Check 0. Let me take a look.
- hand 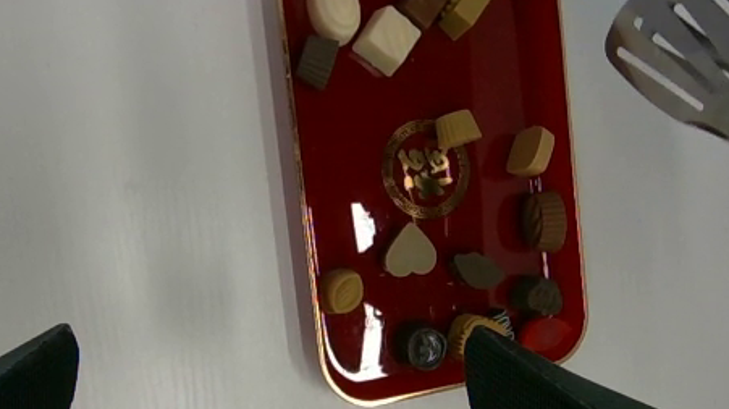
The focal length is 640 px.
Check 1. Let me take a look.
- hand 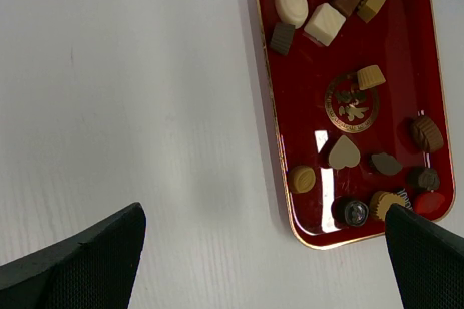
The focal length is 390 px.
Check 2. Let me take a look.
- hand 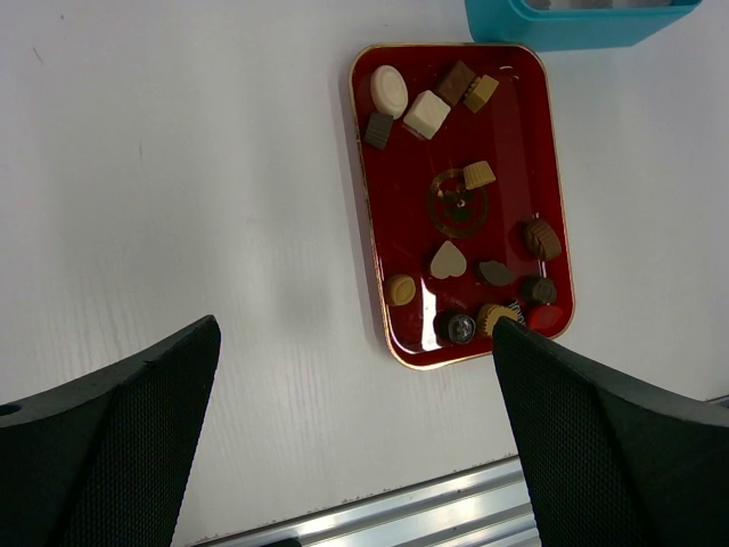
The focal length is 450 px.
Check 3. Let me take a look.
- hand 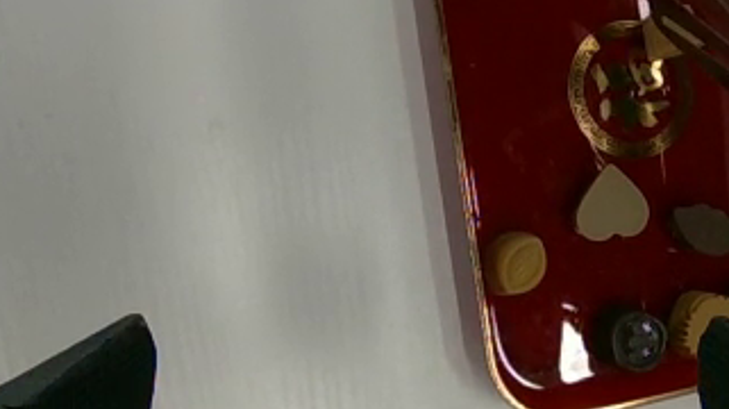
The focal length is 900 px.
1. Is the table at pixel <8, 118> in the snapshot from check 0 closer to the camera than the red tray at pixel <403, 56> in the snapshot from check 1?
Yes.
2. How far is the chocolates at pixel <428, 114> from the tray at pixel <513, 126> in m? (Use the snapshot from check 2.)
0.084 m.
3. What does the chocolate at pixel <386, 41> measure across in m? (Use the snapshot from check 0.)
0.028 m.
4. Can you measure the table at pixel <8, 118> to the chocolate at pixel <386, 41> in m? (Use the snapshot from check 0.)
0.190 m.
